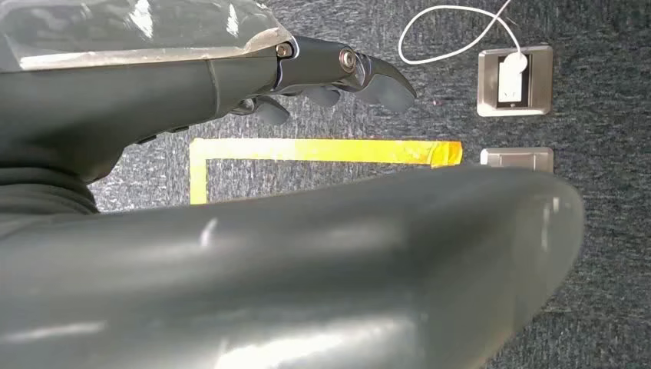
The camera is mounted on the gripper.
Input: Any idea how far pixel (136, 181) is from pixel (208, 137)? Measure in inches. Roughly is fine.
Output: 8 inches
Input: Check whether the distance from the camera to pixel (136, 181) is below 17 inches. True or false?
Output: false
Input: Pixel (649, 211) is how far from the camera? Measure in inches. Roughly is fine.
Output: 20 inches
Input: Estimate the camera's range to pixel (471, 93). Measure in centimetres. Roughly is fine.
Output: 56 centimetres
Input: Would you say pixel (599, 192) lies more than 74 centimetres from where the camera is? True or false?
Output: false
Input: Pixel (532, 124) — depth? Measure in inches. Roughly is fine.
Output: 21 inches
